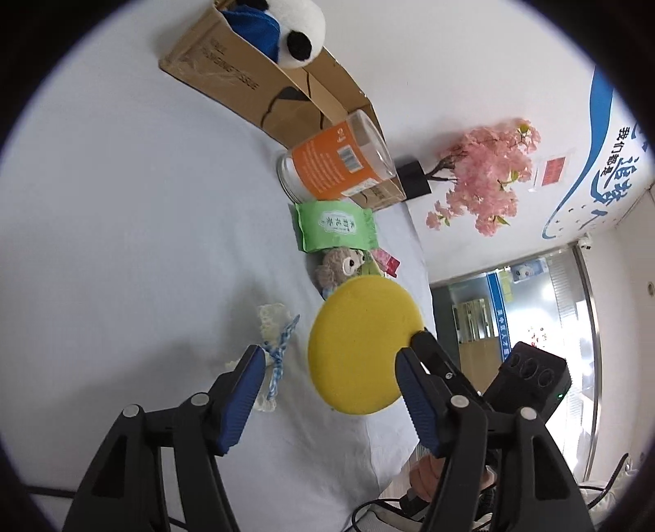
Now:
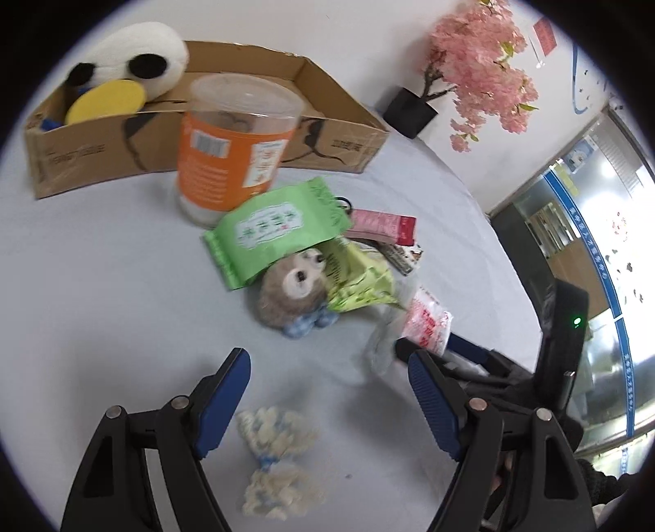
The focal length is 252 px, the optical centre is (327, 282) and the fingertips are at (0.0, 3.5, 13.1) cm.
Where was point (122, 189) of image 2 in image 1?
[240, 126]
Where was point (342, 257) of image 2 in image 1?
[368, 264]
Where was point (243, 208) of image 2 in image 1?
[329, 204]
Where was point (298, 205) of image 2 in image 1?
[356, 220]
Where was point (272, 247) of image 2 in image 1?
[339, 237]
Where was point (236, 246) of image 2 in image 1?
[318, 225]
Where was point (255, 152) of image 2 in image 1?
[366, 181]
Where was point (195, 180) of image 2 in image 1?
[319, 170]
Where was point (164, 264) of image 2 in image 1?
[264, 206]
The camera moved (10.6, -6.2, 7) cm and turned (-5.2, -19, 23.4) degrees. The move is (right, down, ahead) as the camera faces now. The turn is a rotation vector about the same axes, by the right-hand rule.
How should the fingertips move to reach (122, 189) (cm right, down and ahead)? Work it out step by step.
In image 1: (240, 126)
Lens distortion: too large to triangulate
Depth ~ 15.9 cm
Right of the camera ~ -18.6 cm
Down from the camera ~ -8.5 cm
From the fingertips = (right, down, depth) - fingertips = (-18.6, -8.5, 15.9) - (0.0, 3.5, 13.1) = (-18.6, -12.0, 2.8) cm
Between the fingers? no
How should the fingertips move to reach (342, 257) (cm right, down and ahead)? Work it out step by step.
In image 1: (368, 264)
Lens distortion: small
Without the rotation = (368, 264) rotated by (5.2, 19, -23.4) degrees = (444, 203)
Shift in x = 444 - 342 = 102 px
Pixels from centre = 444 - 327 = 117 px
Depth = (focal length * move right - pixels from centre * move ahead) / shift = (252 * 10.6 - 117 * 7) / 102 = (2671.2 - 819) / 102 = 1852.2 / 102 = 18.2 cm
Right of the camera = (x - centre x) * depth / focal length = (342 - 327) * 18.2 / 252 = 1.1 cm
Down from the camera = (y - centre y) * depth / focal length = (257 - 282) * 18.2 / 252 = -1.8 cm
From the fingertips = (right, down, depth) - fingertips = (1.1, -1.8, 18.2) - (0.0, 3.5, 13.1) = (1.1, -5.3, 5.1) cm
Between the fingers? no
